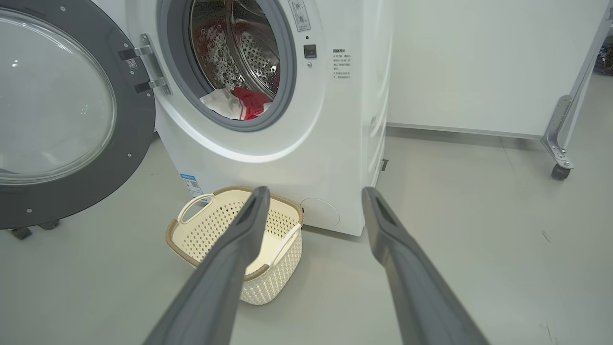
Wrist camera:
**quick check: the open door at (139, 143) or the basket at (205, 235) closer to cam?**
The open door.

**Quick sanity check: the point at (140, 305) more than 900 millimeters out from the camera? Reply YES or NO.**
NO.

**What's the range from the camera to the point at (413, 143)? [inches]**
40.1 inches.

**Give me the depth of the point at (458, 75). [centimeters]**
81.4 centimeters.

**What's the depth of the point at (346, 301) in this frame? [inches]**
20.2 inches.

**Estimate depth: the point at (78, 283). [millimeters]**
610 millimeters.

